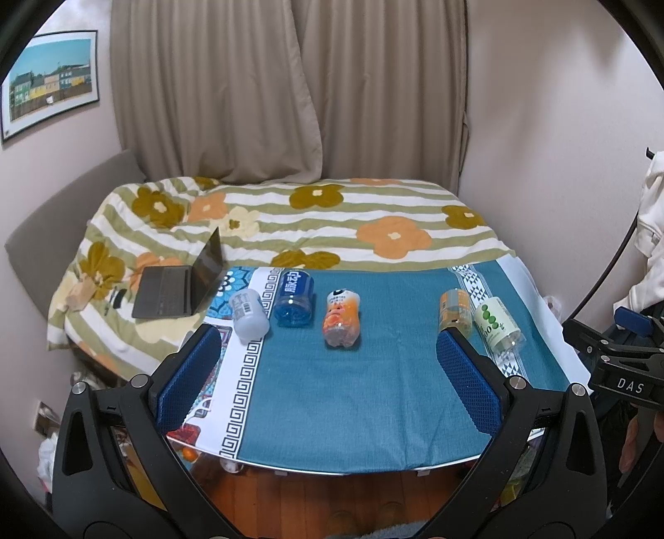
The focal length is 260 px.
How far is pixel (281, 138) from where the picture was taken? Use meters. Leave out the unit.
1.302
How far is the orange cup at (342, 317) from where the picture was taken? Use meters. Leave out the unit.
0.375
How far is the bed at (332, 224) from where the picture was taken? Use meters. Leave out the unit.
1.031
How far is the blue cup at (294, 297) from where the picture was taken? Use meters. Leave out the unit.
0.407
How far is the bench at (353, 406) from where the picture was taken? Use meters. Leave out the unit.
0.312
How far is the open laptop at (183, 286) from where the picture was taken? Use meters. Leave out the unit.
0.781
